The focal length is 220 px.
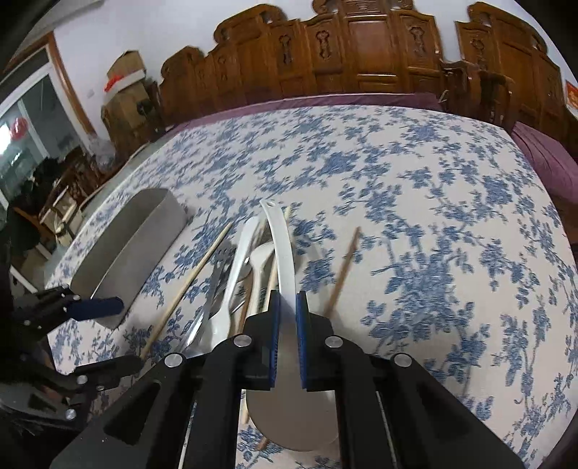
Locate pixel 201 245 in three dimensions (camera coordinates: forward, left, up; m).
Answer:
(0.256, 0.104, -0.003)

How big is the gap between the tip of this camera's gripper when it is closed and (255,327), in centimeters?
4.3

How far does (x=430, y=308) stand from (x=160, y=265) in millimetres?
300

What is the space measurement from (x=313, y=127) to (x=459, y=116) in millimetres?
353

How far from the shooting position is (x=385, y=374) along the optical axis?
66 mm

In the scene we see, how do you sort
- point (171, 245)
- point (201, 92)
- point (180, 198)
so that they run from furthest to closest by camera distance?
1. point (201, 92)
2. point (180, 198)
3. point (171, 245)

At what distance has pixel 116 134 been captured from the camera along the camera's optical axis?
4.538 feet

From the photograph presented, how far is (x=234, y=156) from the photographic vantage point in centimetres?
40.1

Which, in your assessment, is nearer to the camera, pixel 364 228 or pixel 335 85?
pixel 364 228

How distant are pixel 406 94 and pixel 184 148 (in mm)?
964

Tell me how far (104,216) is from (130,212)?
288 mm

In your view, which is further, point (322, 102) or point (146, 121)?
point (146, 121)

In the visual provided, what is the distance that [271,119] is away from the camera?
0.495m

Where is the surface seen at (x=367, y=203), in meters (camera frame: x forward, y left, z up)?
(0.229, -0.086, 0.043)

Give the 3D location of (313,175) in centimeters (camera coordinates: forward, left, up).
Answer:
(28.7, -3.4, 9.0)

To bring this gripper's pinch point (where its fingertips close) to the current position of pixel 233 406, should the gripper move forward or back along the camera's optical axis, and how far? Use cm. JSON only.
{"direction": "back", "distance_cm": 7.8}

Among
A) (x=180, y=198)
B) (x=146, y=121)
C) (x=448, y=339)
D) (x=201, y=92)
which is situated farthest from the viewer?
(x=146, y=121)

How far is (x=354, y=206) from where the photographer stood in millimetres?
231

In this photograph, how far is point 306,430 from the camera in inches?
4.40

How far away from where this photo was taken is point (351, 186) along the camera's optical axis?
25.3 cm

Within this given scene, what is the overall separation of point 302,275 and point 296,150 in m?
0.238

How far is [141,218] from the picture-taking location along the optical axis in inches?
13.01

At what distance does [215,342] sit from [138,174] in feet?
2.151

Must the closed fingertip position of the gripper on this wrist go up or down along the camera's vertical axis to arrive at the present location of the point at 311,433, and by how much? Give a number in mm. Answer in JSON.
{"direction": "down", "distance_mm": 92}

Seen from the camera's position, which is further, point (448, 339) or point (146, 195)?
point (146, 195)

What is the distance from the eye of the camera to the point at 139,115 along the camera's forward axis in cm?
138.2

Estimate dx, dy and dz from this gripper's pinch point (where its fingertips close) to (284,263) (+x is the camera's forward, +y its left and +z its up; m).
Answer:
(0.003, 0.003, 0.024)
